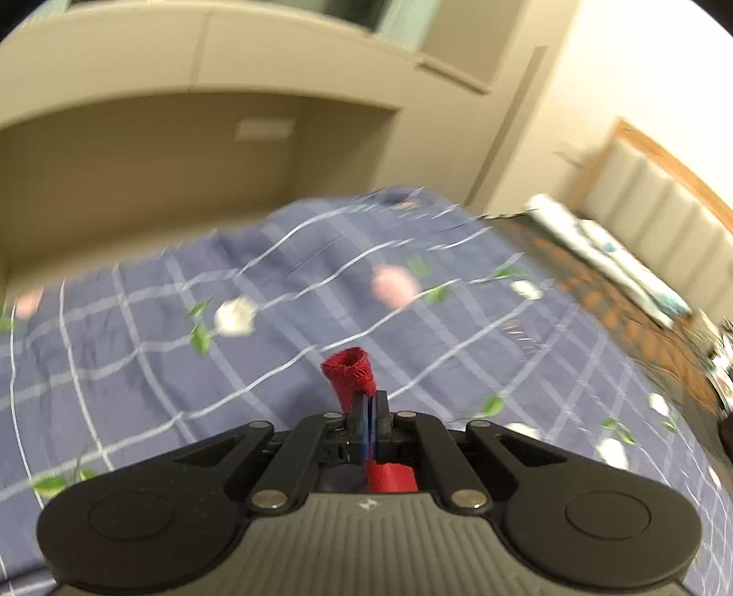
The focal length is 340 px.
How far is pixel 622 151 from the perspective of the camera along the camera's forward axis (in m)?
1.049

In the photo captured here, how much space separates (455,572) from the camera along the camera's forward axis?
4.0 cm

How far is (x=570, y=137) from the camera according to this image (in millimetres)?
1391

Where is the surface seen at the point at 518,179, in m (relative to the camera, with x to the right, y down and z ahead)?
(0.858, -0.796, 1.702)

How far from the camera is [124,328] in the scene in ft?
0.789

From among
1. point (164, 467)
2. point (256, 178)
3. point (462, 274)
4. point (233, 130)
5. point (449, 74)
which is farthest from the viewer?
point (256, 178)

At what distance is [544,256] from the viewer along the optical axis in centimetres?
76.8

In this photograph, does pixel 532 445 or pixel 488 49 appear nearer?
pixel 532 445

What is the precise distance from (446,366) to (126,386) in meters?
0.294

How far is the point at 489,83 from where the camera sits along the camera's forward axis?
1.118 m

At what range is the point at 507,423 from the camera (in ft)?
0.997

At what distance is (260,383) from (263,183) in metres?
1.403

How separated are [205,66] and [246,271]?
0.575 metres

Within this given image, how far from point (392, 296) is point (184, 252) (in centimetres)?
23.4

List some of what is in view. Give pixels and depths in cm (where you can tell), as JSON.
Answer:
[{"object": "bedspread", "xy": [274, 331], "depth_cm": 30.4}, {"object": "sleeve cuff", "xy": [350, 367]}]

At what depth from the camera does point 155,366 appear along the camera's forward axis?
234 millimetres

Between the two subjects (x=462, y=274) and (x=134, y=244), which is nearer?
(x=462, y=274)

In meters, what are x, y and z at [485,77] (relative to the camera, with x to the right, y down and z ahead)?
(0.494, -1.020, 1.112)
